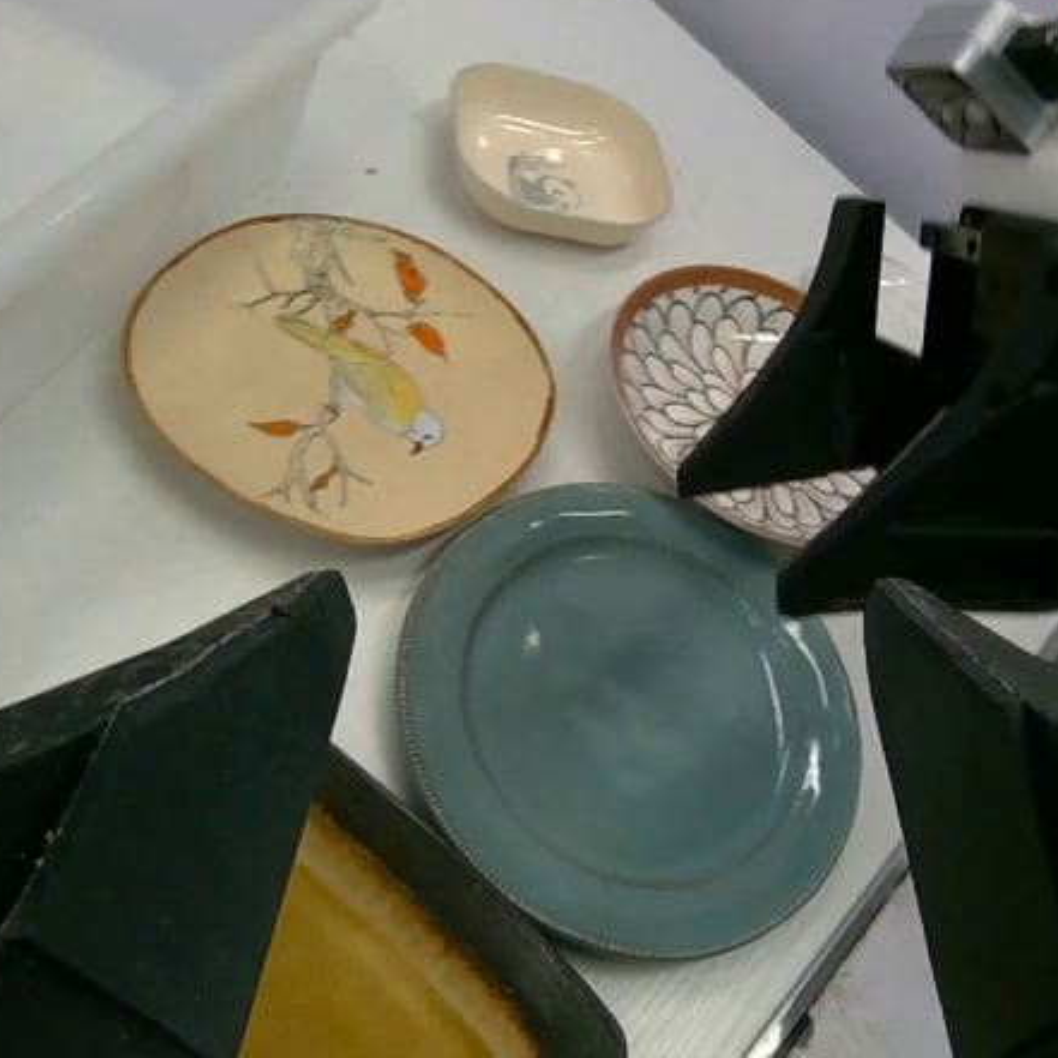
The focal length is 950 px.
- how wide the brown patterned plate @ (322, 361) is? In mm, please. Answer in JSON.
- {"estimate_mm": 190}
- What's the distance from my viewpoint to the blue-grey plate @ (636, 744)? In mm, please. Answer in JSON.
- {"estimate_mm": 421}
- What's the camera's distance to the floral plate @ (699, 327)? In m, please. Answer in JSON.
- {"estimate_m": 0.585}
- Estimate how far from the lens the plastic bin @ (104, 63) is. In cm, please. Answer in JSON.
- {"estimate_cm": 51.8}
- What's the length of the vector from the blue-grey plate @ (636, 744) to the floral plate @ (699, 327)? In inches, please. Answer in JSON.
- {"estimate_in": 10.8}
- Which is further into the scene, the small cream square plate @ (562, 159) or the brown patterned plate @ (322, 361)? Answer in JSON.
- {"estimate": "small cream square plate"}
